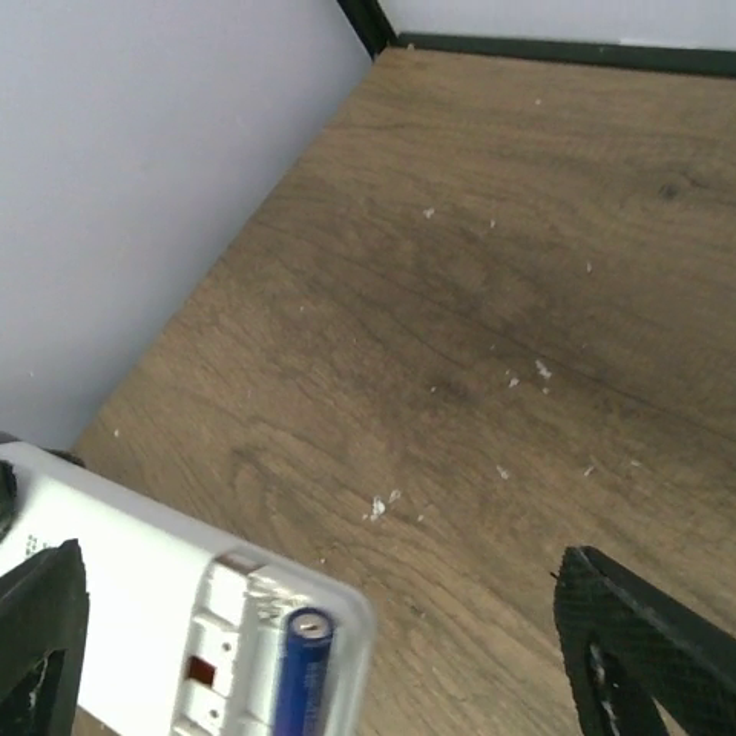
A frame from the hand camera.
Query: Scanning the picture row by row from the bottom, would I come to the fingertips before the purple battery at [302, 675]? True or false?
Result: false
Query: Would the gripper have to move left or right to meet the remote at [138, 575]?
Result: left
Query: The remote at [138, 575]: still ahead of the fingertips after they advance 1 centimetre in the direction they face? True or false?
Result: true
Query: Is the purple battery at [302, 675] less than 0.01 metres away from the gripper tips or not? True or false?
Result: false
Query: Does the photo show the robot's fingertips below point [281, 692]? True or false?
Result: false
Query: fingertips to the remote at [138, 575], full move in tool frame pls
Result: left 0.046 metres, down 0.028 metres, forward 0.029 metres
